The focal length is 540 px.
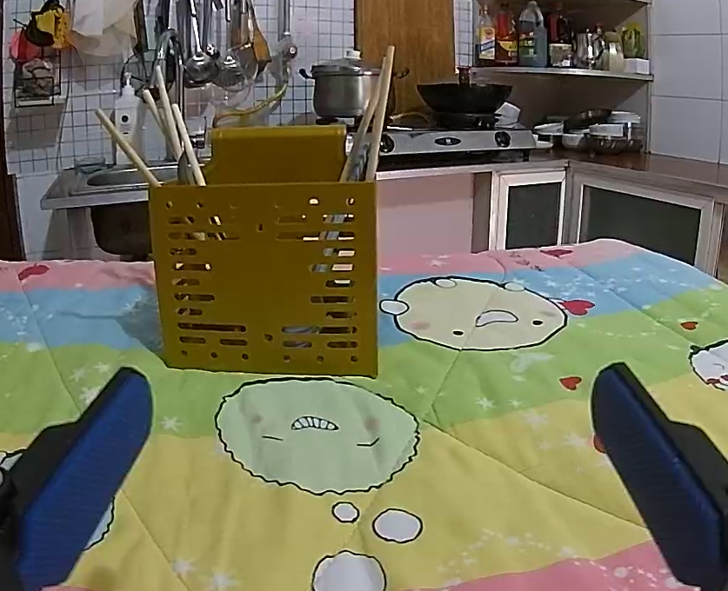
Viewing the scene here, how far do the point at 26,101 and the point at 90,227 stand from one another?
0.431m

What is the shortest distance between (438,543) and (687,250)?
4.618 feet

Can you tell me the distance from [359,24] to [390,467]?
70.86 inches

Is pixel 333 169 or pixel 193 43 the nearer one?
pixel 333 169

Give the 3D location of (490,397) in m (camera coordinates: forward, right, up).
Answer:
(0.321, 0.077, -0.064)

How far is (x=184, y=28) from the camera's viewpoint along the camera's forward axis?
141.9cm

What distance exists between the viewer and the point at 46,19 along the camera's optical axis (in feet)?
3.723

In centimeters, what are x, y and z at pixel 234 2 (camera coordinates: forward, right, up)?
(149.6, -42.4, 92.6)

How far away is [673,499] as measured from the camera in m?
0.074

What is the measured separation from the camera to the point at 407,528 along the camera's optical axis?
223mm

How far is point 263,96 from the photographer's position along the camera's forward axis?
1.658 m

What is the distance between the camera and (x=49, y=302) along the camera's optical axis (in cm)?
44.5

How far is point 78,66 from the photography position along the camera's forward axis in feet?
4.557

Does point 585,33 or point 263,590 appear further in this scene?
point 585,33

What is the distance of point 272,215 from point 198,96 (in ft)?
4.678

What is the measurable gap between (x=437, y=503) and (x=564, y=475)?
0.065 metres

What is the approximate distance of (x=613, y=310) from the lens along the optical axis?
1.384ft

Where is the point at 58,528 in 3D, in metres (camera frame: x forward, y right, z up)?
(0.072, -0.049, -0.041)

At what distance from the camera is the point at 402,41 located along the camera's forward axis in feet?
5.990

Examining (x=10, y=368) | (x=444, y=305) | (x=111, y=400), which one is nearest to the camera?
(x=111, y=400)

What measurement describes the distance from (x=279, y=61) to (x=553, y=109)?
126.6 cm

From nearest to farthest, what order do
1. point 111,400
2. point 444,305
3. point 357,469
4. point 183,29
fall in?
1. point 111,400
2. point 357,469
3. point 444,305
4. point 183,29

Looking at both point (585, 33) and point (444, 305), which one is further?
point (585, 33)
